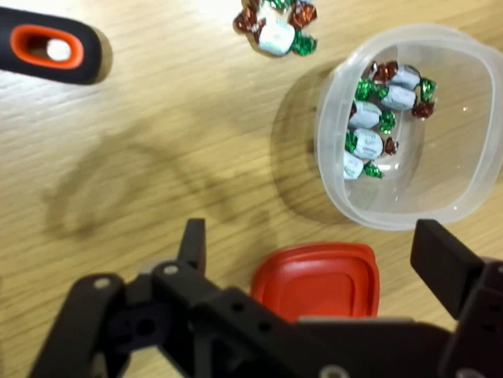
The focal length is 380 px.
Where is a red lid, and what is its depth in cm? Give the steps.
Position in the image: (315, 279)
Endpoints: (251, 286), (379, 277)
Span in the image = sqrt((379 - 251)**2 + (286 - 277)**2) = 128 px
Real span ~ 11.0 cm
Depth = focal length * real span / span in the image = 380 * 11.0 / 128 = 32.7 cm
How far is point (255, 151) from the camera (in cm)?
28.6
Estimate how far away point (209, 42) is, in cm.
25.8
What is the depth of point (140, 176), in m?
0.274
